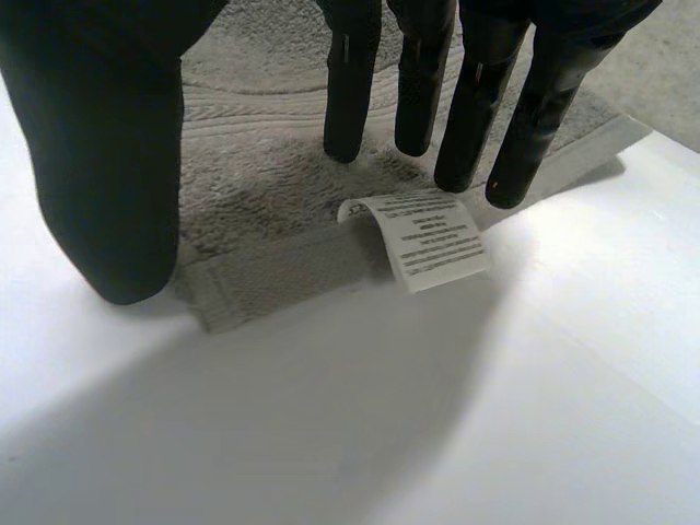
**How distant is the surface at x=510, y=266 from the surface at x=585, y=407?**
About 0.056 m

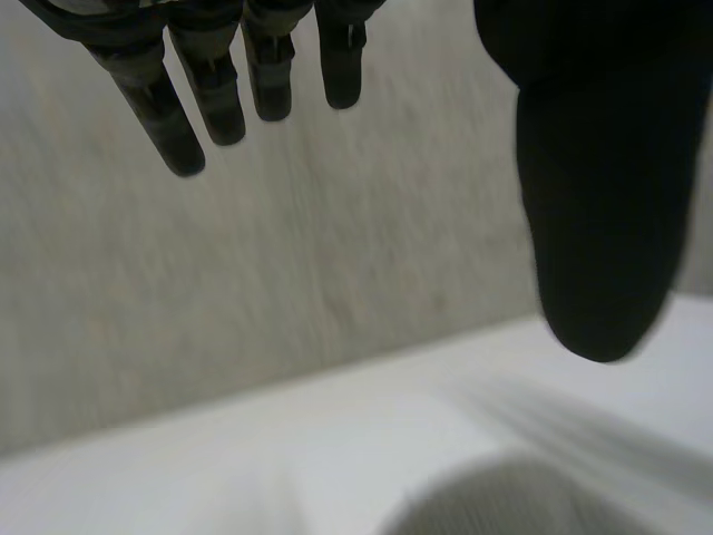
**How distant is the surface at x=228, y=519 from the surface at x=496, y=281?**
About 0.586 m

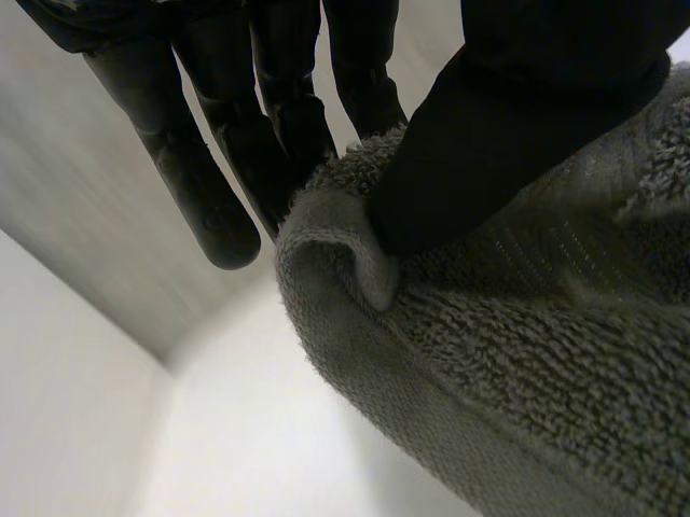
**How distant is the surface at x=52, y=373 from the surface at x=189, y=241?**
About 0.224 m

